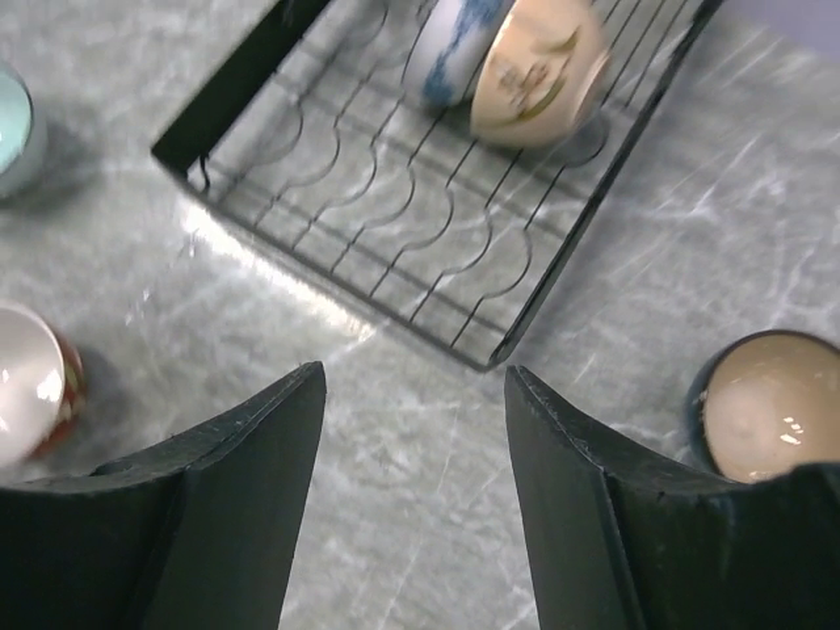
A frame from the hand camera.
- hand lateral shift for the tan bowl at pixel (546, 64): Right by 7.8cm.
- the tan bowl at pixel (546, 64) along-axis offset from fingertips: 25.2cm.
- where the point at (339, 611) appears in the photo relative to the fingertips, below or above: Below.
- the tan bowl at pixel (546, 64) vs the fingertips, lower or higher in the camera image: Higher.
